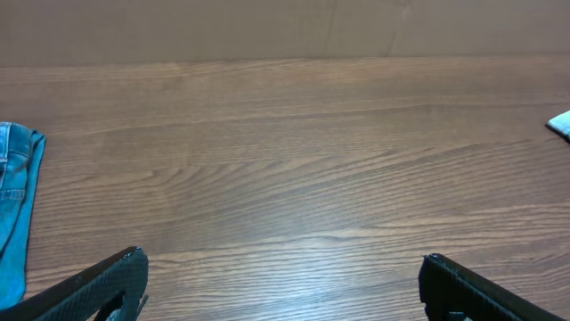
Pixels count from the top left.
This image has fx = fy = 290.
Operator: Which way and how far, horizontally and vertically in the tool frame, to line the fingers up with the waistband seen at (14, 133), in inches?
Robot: 13.1 in to the left, then 2.0 in down
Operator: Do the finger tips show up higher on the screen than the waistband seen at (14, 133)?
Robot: No
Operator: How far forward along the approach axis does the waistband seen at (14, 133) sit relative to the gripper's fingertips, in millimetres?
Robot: About 259 mm
